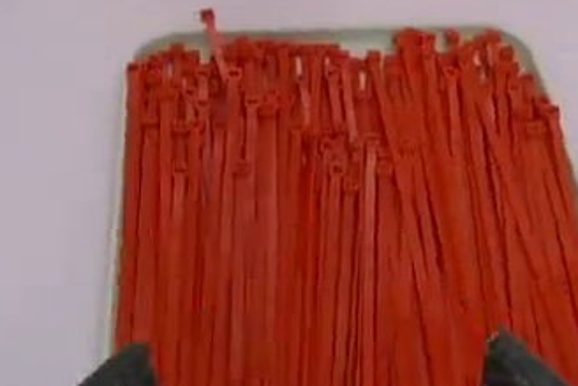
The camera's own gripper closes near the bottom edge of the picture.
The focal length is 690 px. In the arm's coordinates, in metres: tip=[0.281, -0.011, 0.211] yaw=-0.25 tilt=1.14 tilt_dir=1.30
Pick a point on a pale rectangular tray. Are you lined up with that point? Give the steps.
Pale rectangular tray: at (113, 274)
Spot straight below the gripper: below the image
Error right in the image ≈ -0.095 m
Error up in the image ≈ 0.130 m
Image right, in the arm's axes = (cos(yaw), sin(yaw)) = (cos(-0.25), sin(-0.25)) = (0.969, -0.247)
Image up, in the arm's axes = (-sin(yaw), cos(yaw)) = (0.247, 0.969)
Move = error right × image right + error up × image up = -0.095 × (0.969, -0.247) + 0.130 × (0.247, 0.969) = (-0.060, 0.149) m
Target = tip + move = (0.281, -0.011) + (-0.060, 0.149) = (0.221, 0.138) m
Distance to move = √((-0.060)² + 0.149²) = 0.161 m
Lined up (within 0.02 m)? 0.161 ≥ 0.02, so no
